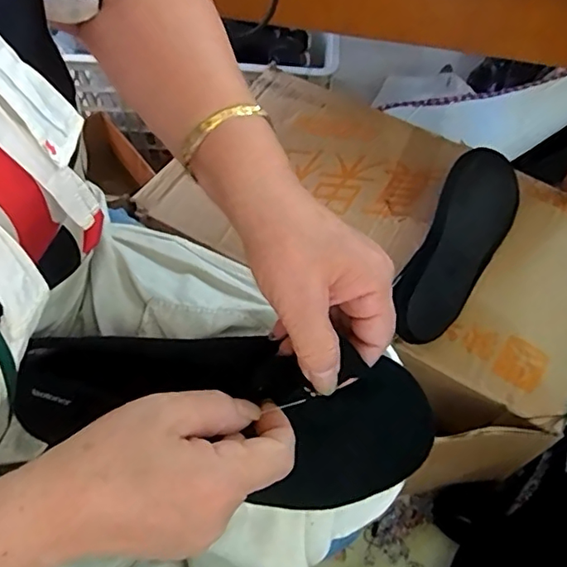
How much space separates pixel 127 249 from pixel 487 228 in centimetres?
40.3

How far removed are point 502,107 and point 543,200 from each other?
41.2 centimetres

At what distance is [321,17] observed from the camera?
568mm

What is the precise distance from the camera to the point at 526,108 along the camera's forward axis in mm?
1001

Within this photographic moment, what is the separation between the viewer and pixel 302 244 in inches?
10.91

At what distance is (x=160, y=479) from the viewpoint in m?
0.242

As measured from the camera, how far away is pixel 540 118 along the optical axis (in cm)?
99.7

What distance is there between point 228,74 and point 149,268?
0.179 metres

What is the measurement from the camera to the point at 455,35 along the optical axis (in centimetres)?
54.0

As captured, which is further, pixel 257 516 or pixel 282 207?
pixel 257 516

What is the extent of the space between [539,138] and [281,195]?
0.888m

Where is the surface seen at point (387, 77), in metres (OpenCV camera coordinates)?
(0.233, -0.460, 1.209)

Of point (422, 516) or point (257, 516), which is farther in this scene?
point (422, 516)

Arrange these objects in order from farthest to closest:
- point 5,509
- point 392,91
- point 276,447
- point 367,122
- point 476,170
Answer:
point 392,91, point 367,122, point 476,170, point 276,447, point 5,509

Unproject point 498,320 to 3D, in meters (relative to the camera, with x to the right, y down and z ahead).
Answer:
(0.233, 0.040, 0.589)

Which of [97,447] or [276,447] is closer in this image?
[97,447]

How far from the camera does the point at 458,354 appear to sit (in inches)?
23.17

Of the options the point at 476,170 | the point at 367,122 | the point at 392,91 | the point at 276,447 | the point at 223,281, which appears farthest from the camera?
the point at 392,91

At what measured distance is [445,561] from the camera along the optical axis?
2.351 ft

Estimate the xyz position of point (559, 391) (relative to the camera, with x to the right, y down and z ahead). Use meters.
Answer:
(0.283, 0.110, 0.558)

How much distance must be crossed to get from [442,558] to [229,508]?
22.85 inches

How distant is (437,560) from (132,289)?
1.868 feet

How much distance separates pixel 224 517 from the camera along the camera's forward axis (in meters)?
0.254
